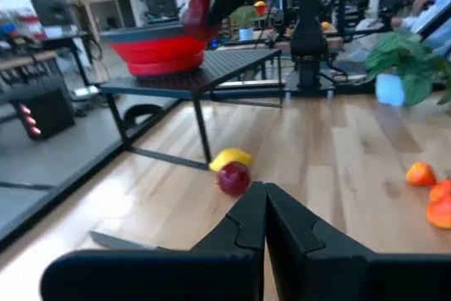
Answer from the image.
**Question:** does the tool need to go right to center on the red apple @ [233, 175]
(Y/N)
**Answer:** N

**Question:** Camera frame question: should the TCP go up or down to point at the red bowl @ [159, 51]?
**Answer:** up

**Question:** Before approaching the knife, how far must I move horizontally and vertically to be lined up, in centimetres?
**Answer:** 17.3 to the left; 15.8 down

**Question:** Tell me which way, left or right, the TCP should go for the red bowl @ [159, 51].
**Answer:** left

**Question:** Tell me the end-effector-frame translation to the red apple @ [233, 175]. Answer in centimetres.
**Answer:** 2.0 to the left; 9.9 down; 24.0 forward

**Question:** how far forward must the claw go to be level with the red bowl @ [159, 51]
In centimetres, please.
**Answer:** 36.2

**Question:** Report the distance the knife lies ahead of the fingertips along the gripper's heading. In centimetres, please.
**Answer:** 17.5

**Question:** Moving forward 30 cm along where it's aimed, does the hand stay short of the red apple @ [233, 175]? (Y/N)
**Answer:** N

